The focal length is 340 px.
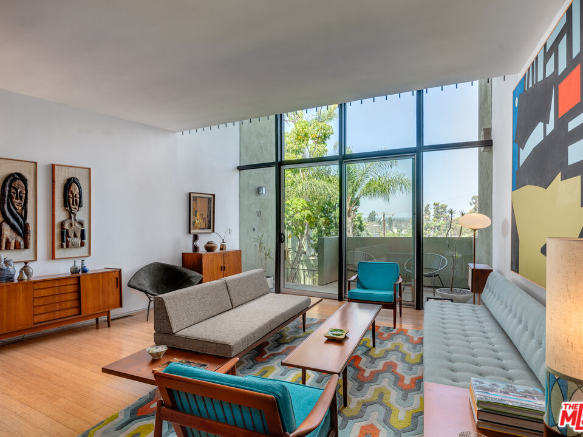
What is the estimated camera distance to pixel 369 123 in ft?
19.1

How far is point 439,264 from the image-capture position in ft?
17.4

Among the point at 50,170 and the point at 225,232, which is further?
the point at 225,232

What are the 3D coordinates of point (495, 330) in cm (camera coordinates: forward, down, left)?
(297, 96, -173)

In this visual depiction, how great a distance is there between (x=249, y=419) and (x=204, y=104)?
147 inches

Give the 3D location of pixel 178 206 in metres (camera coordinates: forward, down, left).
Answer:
(5.82, -0.21, 1.95)

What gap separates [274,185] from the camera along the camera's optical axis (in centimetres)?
669

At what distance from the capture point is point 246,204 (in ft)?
23.1

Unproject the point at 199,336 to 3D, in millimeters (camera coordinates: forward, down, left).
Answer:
(2758, 962, 753)

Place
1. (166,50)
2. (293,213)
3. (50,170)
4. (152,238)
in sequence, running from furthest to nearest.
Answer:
(293,213) → (152,238) → (50,170) → (166,50)

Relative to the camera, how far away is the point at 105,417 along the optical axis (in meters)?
2.33

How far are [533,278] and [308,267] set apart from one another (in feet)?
12.6

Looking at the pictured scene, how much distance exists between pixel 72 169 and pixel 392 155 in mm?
4673

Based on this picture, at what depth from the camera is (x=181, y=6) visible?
223 centimetres

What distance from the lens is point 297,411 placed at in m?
1.69

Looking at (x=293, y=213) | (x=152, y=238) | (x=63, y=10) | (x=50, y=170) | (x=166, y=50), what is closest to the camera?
(x=63, y=10)

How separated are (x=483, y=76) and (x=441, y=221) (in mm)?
2372

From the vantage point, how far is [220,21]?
2408mm

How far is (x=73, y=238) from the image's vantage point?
14.1 ft

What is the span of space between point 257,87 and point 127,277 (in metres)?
3.38

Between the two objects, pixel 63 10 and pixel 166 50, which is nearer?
pixel 63 10

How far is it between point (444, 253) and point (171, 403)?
4751mm

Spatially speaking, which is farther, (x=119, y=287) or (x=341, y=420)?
(x=119, y=287)
